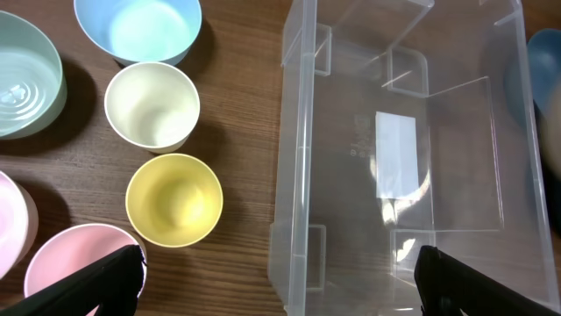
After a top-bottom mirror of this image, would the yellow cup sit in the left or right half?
left

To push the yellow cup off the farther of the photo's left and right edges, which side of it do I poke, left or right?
left

